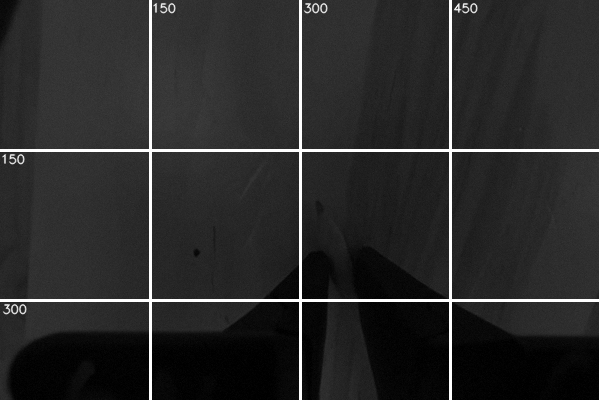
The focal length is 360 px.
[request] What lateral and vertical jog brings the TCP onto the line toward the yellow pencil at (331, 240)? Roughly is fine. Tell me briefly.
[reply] Go 0.00m to the left and 0.01m up.
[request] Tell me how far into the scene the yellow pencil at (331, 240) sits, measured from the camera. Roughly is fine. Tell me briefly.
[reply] 0.10m from the camera.
